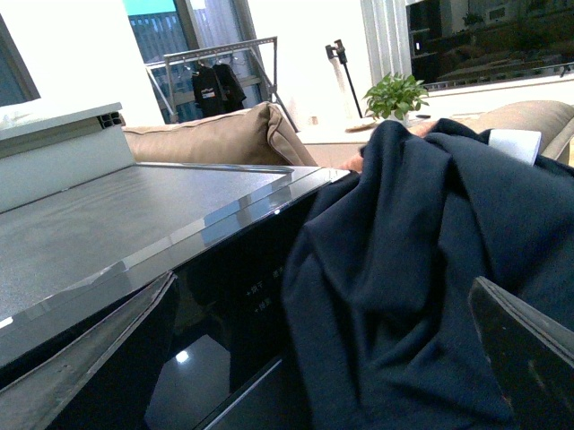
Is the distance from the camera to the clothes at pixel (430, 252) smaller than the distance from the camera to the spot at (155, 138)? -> Yes
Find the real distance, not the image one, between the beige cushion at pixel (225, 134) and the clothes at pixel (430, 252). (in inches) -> 23.0 in
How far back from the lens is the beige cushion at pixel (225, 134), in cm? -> 69.9 cm
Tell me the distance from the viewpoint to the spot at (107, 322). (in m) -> 0.075 m
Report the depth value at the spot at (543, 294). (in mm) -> 148 mm
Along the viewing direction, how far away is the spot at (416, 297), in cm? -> 17.8 cm
